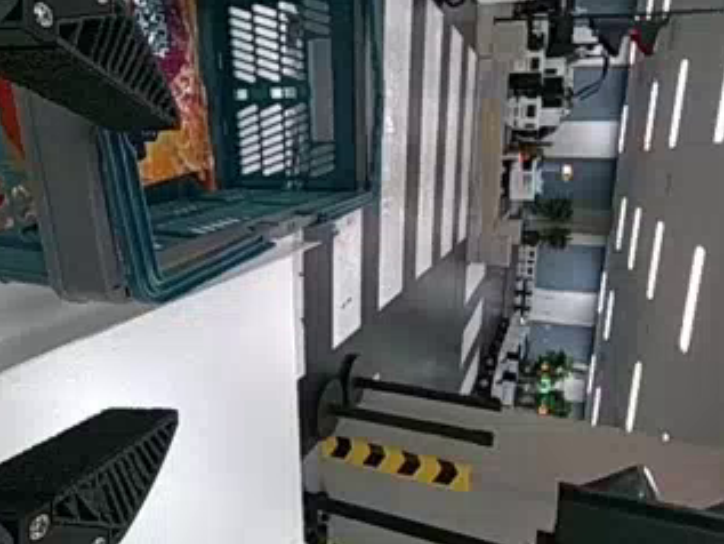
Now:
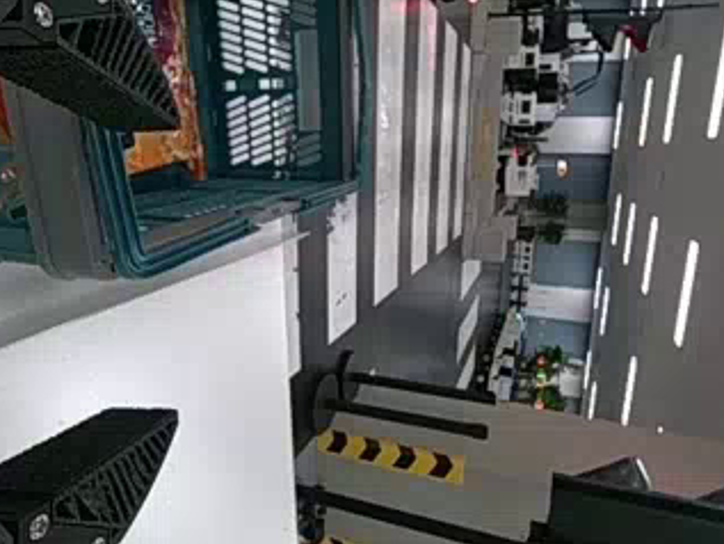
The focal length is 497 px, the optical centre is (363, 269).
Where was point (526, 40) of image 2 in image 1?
[531, 44]
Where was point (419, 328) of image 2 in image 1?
[423, 332]
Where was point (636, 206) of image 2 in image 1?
[641, 211]
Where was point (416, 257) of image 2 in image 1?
[421, 261]
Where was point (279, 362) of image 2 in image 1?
[287, 368]
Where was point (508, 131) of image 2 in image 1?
[513, 135]
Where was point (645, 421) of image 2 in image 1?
[649, 428]
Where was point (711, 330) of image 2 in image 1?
[717, 336]
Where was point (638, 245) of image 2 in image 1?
[643, 250]
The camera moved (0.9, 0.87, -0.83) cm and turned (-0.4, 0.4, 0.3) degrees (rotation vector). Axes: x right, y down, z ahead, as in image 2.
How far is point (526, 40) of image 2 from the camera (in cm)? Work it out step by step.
In image 1: (531, 44)
Lens distortion: small
With the camera's turn undone = (531, 44) rotated by (0.4, -0.4, -0.3) degrees = (526, 39)
Disparity in y = 39 - 40 = -1 px, too small to triangulate
Estimated depth ~ 816.6 cm
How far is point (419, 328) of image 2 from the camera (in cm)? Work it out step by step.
In image 1: (423, 332)
Lens distortion: small
With the camera's turn undone = (423, 332) rotated by (0.4, -0.4, -0.3) degrees = (420, 328)
Disparity in x = 420 - 419 = 1 px, too small to triangulate
Estimated depth ~ 473.2 cm
